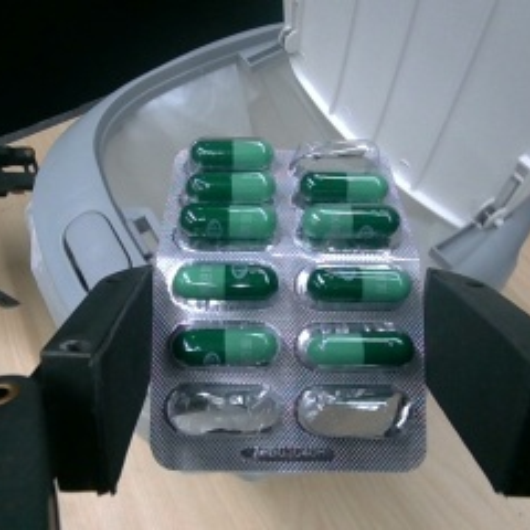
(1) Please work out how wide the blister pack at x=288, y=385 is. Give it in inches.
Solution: Looks like 1.9 inches.
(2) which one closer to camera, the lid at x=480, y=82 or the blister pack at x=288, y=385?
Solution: the blister pack
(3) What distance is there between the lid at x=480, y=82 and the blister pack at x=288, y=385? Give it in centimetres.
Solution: That's roughly 14.8 centimetres.
